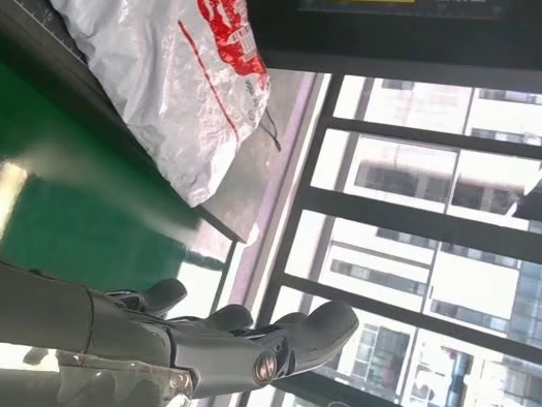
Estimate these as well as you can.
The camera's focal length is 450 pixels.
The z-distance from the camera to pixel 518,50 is 41 cm.
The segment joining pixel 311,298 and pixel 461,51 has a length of 265 cm.
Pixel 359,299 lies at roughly 288 cm from the camera.
